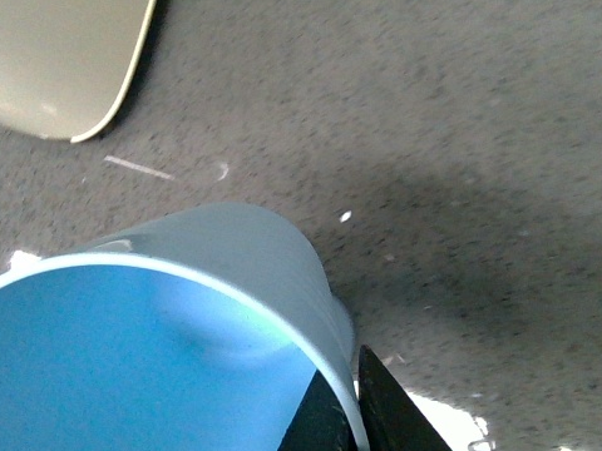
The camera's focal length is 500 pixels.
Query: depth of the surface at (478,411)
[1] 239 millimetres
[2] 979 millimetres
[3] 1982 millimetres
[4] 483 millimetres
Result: 1
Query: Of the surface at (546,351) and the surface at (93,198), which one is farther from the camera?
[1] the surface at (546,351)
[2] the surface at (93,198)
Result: 2
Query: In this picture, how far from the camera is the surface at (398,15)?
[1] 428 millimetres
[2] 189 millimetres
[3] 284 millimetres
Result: 3
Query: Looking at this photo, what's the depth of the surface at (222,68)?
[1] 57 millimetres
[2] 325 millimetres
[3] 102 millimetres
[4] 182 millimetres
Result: 2
